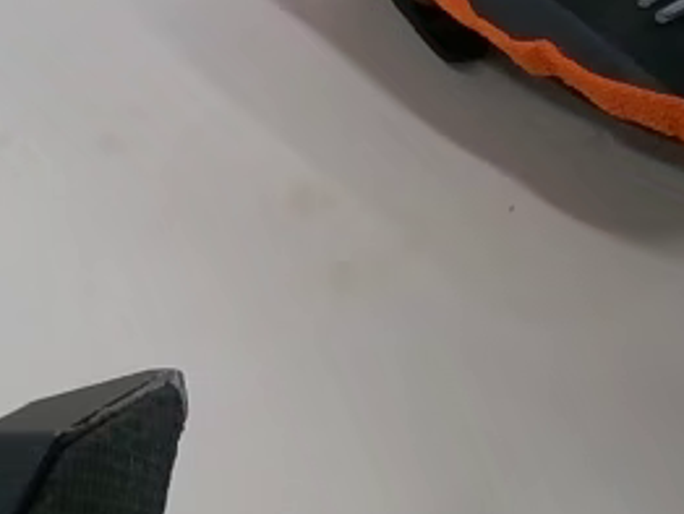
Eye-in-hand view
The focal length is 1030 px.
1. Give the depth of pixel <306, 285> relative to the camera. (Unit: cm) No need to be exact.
About 21 centimetres.
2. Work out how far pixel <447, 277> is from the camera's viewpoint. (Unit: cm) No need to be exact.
About 21 centimetres from the camera.
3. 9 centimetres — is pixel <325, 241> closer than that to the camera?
no
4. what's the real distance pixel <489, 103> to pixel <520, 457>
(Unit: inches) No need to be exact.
Estimated: 4 inches.
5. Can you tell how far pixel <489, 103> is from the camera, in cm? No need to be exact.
I'd say 25 centimetres.
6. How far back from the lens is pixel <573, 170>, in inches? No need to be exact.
About 9 inches.
